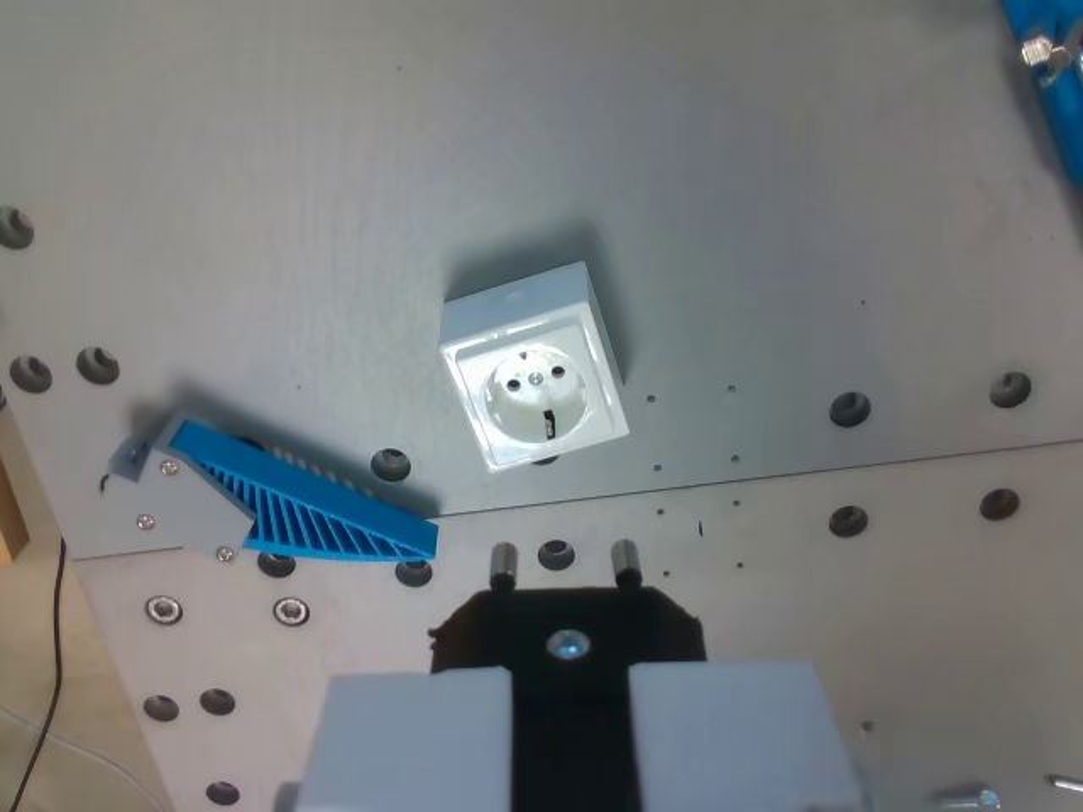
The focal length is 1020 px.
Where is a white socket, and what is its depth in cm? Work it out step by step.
Pixel: (525, 345)
Opposite edges: (506, 284), (557, 454)
Apparent size = sqrt((557 - 506)^2 + (454 - 284)^2) = 177 px
Physical size: about 7.4 cm
Depth = focal length * physical size / apparent size = 1020 * 7.4 / 177 = 42.6 cm
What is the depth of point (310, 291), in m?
0.434
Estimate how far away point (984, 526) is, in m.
0.495
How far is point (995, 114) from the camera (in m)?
0.403
